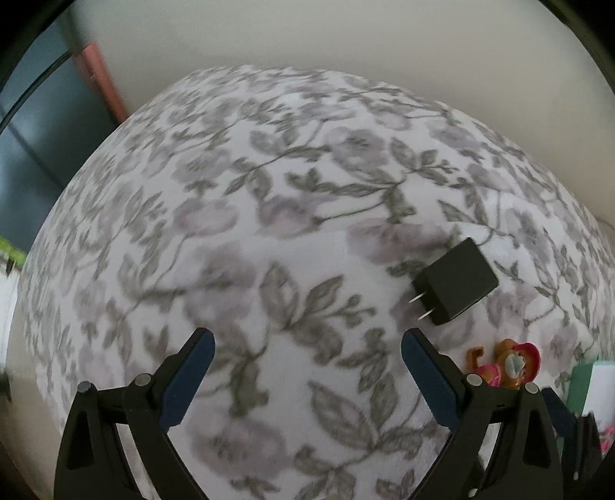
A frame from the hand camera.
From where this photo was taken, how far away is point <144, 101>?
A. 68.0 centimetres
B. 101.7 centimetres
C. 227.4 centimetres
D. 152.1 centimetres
A
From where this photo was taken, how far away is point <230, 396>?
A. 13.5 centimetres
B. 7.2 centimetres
A
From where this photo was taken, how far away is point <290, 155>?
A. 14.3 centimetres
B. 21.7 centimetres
B
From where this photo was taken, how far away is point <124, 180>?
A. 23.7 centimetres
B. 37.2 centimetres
A
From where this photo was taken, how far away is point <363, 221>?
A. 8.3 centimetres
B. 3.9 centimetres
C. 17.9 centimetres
C
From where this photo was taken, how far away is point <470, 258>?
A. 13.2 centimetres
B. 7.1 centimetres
A
